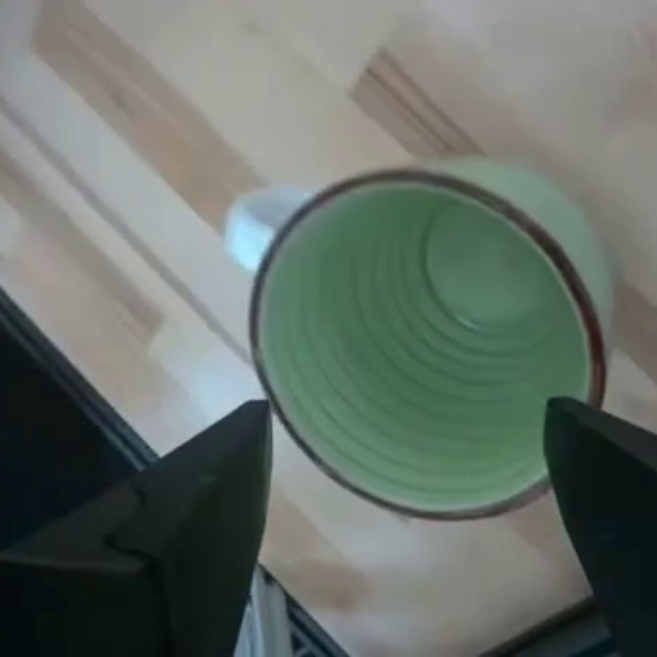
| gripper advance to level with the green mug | 9.7 cm. |
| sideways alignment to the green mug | Right: 3.7 cm. |
